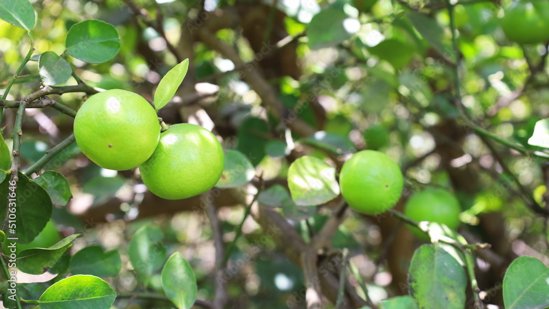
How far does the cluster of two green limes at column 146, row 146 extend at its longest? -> 8.8 centimeters
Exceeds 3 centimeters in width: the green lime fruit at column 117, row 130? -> yes
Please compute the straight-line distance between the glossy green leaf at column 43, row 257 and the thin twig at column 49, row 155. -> 6.5 centimeters
